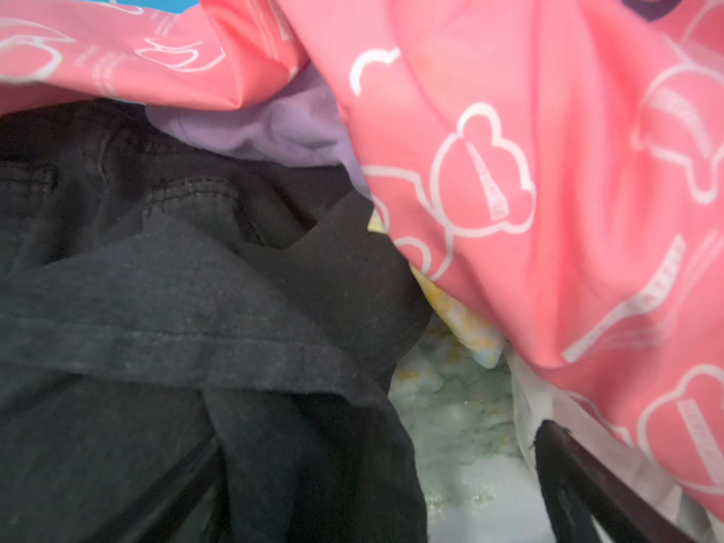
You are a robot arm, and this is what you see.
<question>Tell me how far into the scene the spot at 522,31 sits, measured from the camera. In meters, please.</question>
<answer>0.069 meters.</answer>
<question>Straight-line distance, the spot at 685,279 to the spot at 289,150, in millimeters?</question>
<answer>145 millimeters.</answer>
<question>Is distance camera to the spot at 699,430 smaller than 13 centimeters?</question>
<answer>Yes.</answer>
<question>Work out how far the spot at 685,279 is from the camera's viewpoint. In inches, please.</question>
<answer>2.6 inches.</answer>
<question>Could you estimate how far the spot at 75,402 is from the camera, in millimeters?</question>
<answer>91 millimeters.</answer>
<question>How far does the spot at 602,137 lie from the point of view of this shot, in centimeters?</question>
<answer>6.8 centimeters.</answer>
